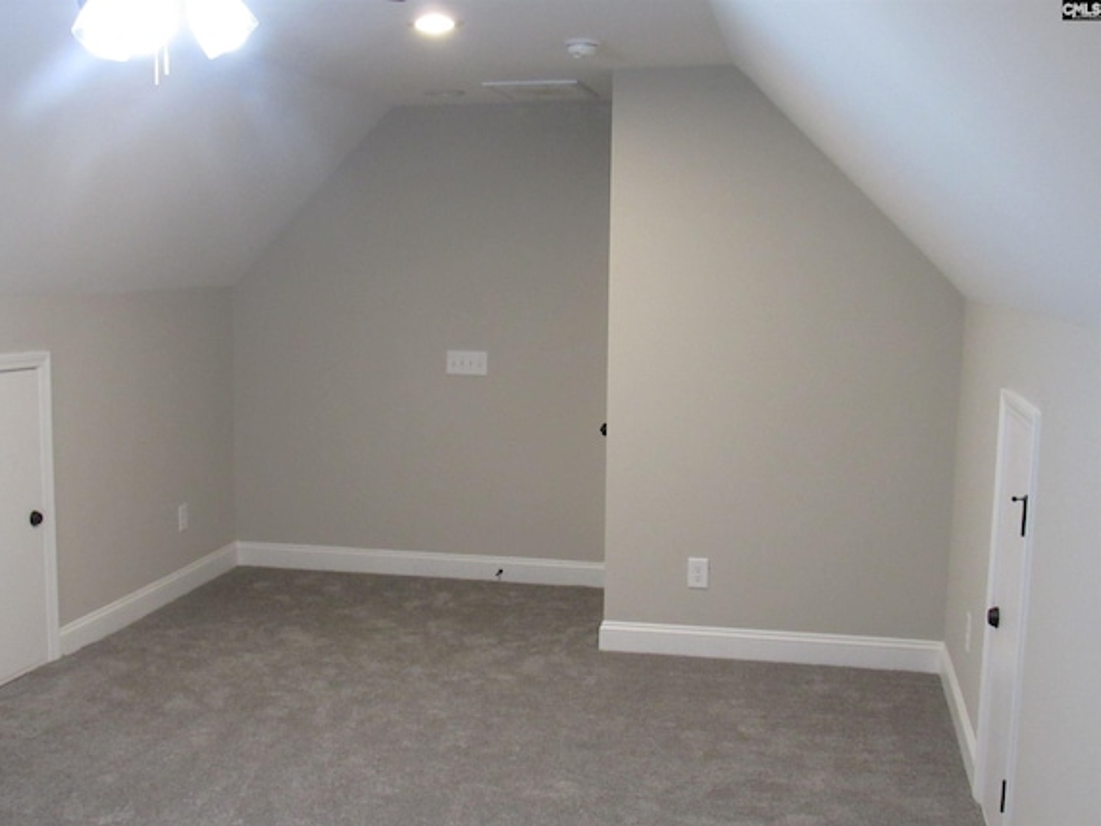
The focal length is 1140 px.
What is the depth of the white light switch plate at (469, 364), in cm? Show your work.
Opposite edges: (445, 362), (487, 364)
Actual span ≈ 21.7 cm
Span in pixels = √((487 - 445)² + (364 - 362)²) = 42 px
Distance = focal length · actual span / span in pixels = 1140 · 21.7 / 42 = 589.0 cm
